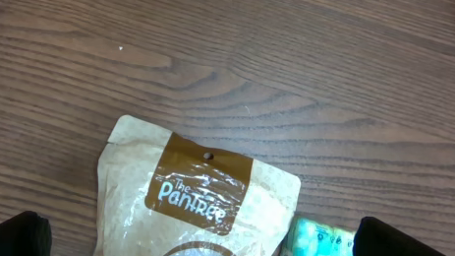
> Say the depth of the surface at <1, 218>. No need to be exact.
9in
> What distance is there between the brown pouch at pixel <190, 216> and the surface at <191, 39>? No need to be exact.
6in
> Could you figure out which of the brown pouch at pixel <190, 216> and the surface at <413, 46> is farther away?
the surface at <413, 46>
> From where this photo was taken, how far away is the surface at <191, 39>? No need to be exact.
11in
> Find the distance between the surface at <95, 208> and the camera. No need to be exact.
9in
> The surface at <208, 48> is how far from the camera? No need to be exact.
11in
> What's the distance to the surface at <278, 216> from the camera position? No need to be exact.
10in
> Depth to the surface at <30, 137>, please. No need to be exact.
9in
